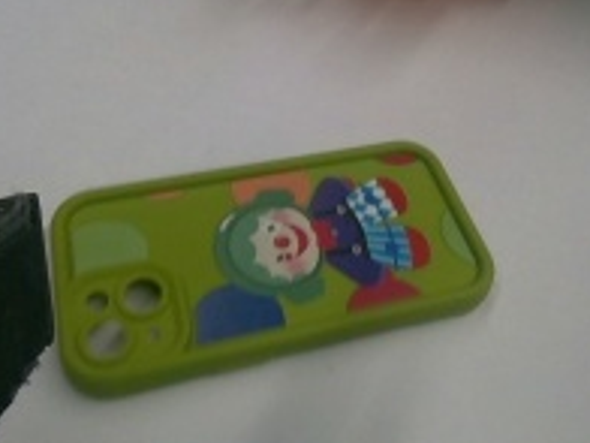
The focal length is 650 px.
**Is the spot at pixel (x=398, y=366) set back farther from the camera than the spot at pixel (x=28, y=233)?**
yes

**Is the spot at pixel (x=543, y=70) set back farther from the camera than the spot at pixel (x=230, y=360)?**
yes

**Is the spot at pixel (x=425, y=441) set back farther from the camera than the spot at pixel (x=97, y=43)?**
no

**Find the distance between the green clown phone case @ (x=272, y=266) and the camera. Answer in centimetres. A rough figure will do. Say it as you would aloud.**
twenty-three centimetres

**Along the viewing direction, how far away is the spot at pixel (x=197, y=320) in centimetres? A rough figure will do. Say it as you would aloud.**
twenty-one centimetres

